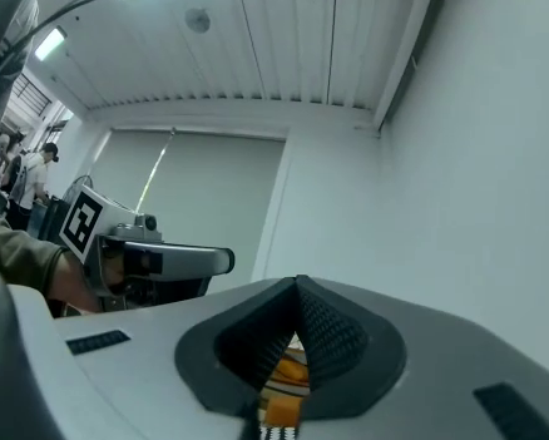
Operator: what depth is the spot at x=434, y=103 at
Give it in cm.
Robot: 84.4 cm
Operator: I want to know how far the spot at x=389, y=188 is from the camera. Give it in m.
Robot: 1.553 m
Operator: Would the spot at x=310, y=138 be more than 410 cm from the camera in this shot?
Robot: no
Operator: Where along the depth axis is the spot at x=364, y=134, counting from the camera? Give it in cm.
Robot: 182.5 cm
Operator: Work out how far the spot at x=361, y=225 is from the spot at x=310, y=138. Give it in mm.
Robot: 1080 mm
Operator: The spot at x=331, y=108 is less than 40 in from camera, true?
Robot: no
